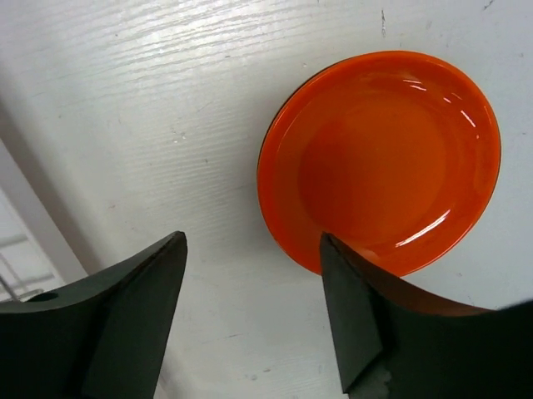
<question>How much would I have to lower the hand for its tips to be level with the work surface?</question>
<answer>Around 3.4 inches.</answer>
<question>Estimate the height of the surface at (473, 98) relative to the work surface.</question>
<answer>Around 1.2 inches.</answer>
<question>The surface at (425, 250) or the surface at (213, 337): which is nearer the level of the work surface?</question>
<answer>The surface at (213, 337).</answer>
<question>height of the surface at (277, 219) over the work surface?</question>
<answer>Around 1.0 inches.</answer>
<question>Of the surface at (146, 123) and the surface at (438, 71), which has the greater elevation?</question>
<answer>The surface at (438, 71).</answer>
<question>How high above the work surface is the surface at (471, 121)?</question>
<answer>Around 1.0 inches.</answer>
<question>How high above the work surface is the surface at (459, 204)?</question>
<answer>Around 0.8 inches.</answer>
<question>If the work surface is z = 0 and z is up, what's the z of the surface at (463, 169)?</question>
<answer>Around 0.7 inches.</answer>
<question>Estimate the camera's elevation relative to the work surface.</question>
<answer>Around 8.6 inches.</answer>
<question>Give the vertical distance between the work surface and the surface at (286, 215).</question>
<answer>Around 0.7 inches.</answer>
